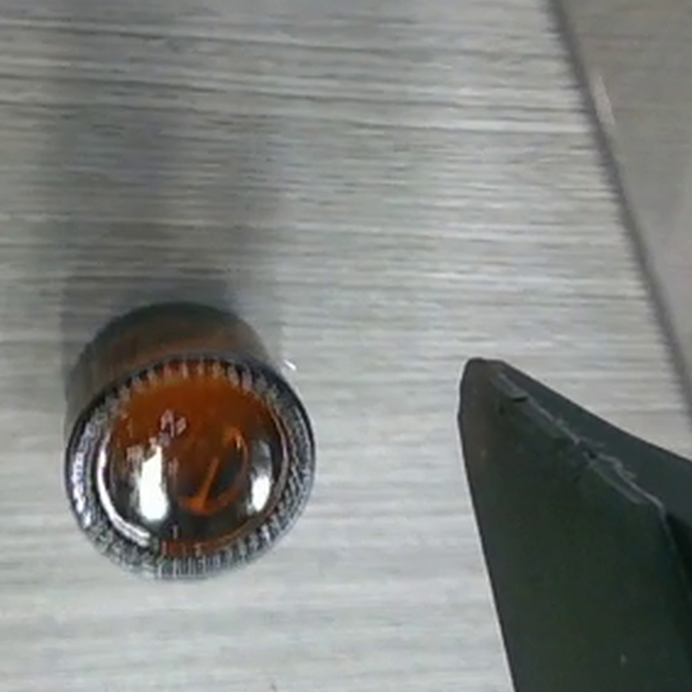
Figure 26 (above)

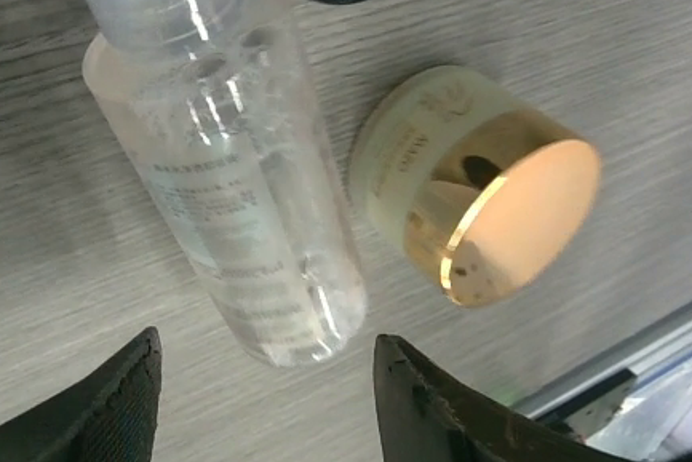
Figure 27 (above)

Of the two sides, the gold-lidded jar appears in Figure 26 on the left.
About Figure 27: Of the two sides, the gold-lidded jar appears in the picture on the right.
